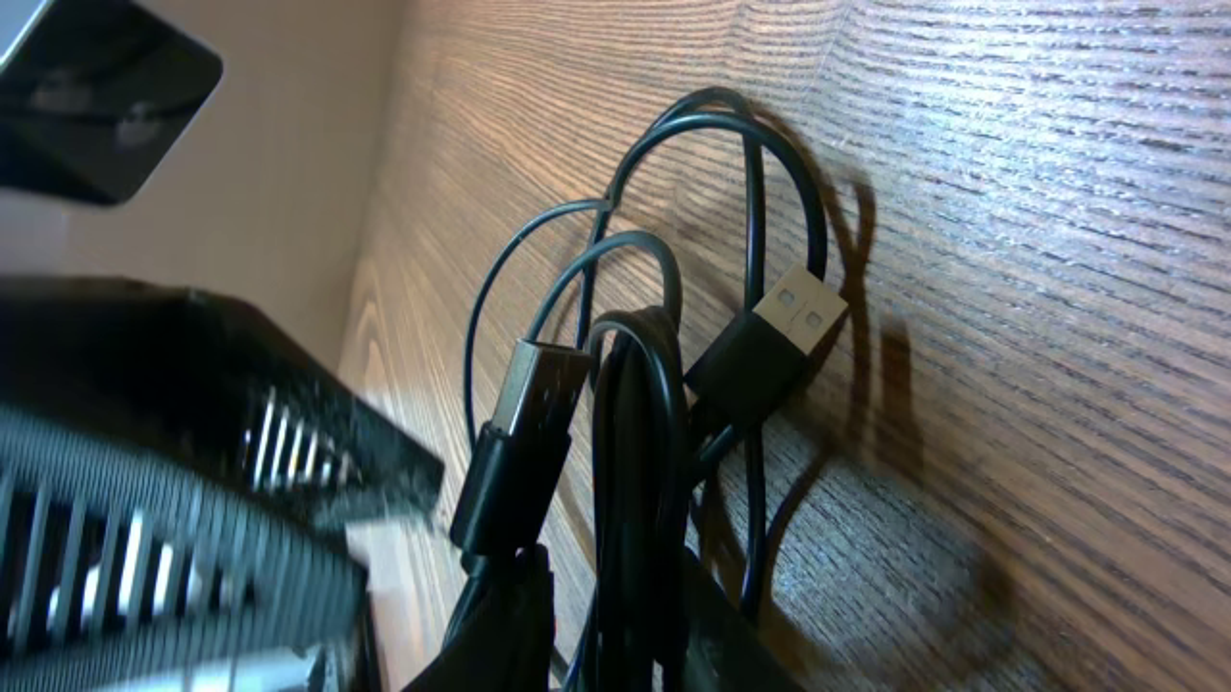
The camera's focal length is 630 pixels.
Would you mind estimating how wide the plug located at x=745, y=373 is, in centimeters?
1.4 centimeters

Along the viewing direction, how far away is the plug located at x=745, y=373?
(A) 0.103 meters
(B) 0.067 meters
(A) 0.103 meters

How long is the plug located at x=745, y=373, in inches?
1.1 inches

